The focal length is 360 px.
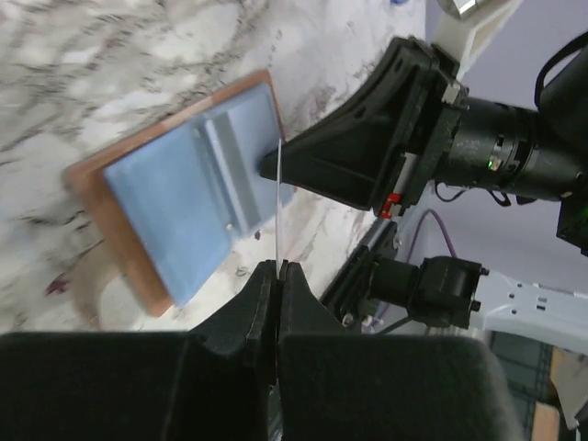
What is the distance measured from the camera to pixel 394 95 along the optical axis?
0.684 ft

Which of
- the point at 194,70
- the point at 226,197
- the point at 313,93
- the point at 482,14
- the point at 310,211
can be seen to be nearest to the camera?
the point at 482,14

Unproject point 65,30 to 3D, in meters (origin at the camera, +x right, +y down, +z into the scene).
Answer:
(-0.102, -0.086, 0.157)

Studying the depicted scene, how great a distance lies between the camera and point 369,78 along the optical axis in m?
0.231

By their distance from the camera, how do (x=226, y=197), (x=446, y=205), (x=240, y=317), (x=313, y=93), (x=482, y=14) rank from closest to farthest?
(x=240, y=317), (x=482, y=14), (x=226, y=197), (x=313, y=93), (x=446, y=205)

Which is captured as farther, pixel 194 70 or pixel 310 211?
pixel 310 211

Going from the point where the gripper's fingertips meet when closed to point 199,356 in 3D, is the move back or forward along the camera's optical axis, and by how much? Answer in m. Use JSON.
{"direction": "back", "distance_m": 0.110}

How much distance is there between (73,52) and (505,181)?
9.86 inches

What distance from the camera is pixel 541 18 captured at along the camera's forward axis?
482 mm

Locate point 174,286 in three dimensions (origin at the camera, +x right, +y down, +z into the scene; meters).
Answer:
(-0.073, 0.036, 0.212)

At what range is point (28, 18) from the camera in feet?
0.478

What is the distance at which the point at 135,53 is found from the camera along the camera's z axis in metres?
0.185

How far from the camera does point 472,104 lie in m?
0.216

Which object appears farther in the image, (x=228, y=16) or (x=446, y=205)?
(x=446, y=205)

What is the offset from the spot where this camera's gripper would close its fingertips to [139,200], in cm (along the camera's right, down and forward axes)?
(-7.5, -3.1, 3.7)

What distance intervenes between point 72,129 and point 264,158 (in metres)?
0.125

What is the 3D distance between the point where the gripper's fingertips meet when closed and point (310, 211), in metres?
0.216

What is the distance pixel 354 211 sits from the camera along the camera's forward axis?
0.452 m

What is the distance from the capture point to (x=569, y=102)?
19.1 centimetres

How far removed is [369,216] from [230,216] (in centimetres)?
28.4

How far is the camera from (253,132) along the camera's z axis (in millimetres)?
249

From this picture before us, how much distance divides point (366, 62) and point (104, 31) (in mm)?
300

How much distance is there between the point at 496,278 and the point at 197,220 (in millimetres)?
367

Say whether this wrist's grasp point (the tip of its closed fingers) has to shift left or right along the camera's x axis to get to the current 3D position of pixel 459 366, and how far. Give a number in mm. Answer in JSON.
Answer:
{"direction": "right", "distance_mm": 21}

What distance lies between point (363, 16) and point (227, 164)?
256 millimetres

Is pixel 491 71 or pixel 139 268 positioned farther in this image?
pixel 491 71

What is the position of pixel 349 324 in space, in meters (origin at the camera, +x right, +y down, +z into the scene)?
(0.070, 0.133, 0.479)
